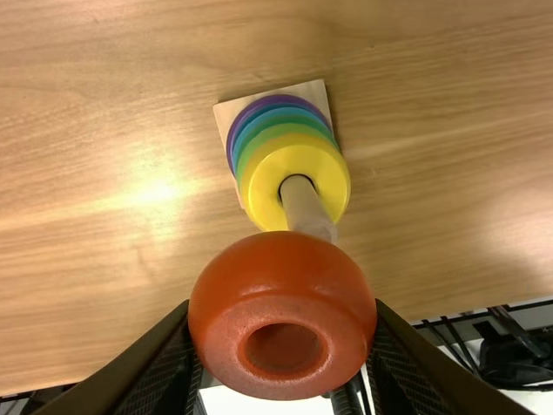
measured depth of the spot at pixel (60, 261) - 30.2cm.
shallower of the spot at pixel (259, 395) and the spot at pixel (525, 143) - The spot at pixel (259, 395).
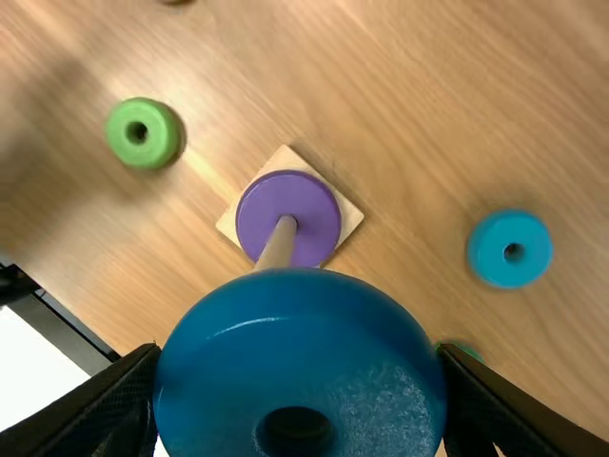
measured depth of the upright peg at (278, 243) - 19.3cm.
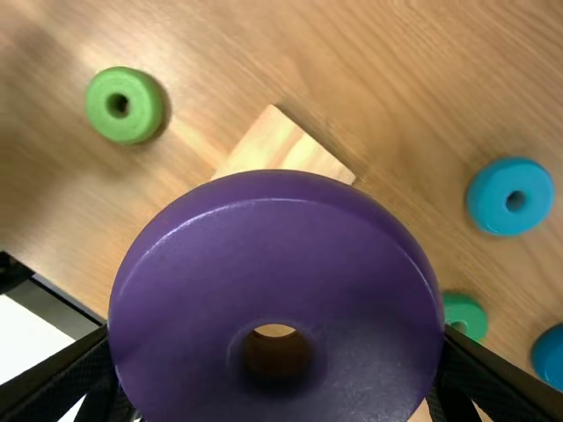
measured depth of the spot at pixel (396, 190) - 27.6cm.
